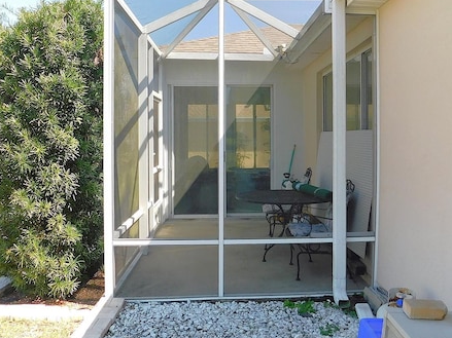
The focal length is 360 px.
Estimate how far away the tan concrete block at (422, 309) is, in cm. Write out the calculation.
Opposite edges: (402, 308), (447, 311)
Real size ≈ 23.5 cm
Size in pixels = sqrt((447 - 402)^2 + (311 - 308)^2) = 45 px
Depth = focal length * real size / size in pixels = 360 * 23.5 / 45 = 188.0 cm
